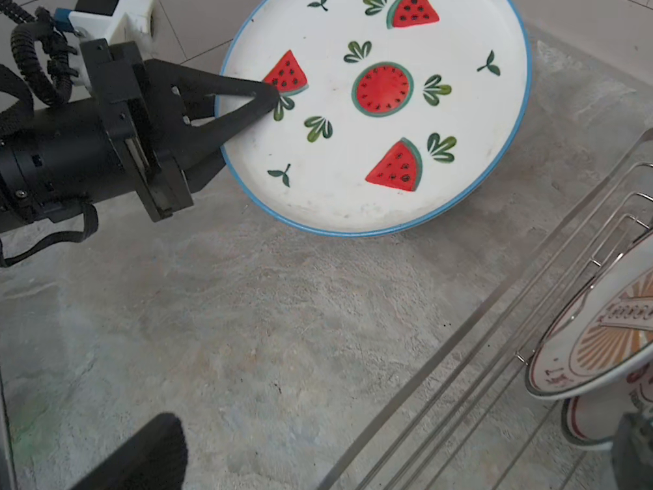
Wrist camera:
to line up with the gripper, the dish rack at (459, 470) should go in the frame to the left.
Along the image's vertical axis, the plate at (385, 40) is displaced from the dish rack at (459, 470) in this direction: up.
